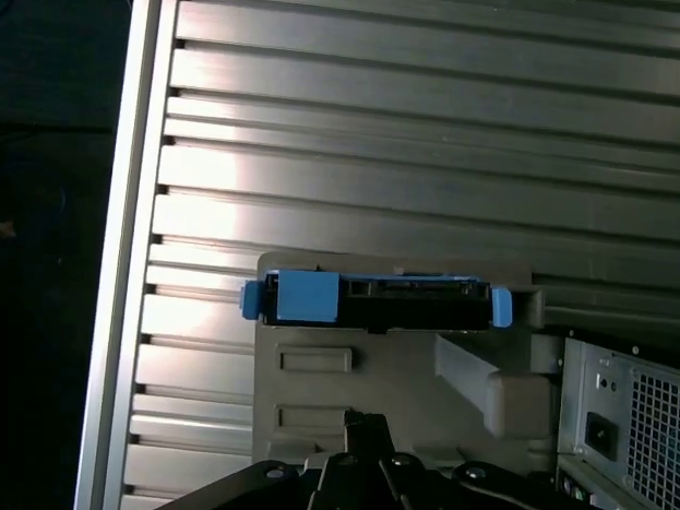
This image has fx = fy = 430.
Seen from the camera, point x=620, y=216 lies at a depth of 35cm.
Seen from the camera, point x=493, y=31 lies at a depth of 35cm.
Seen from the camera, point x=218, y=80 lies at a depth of 35cm.
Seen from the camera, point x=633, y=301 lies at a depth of 35cm.
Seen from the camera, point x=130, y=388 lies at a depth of 34cm.
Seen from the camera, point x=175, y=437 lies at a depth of 34cm.
